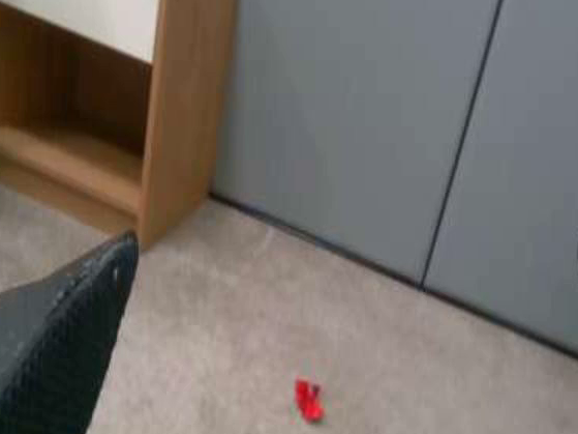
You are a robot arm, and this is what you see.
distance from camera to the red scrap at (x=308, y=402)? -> The red scrap at (x=308, y=402) sits about 0.815 m away.
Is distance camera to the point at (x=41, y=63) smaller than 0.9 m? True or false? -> False
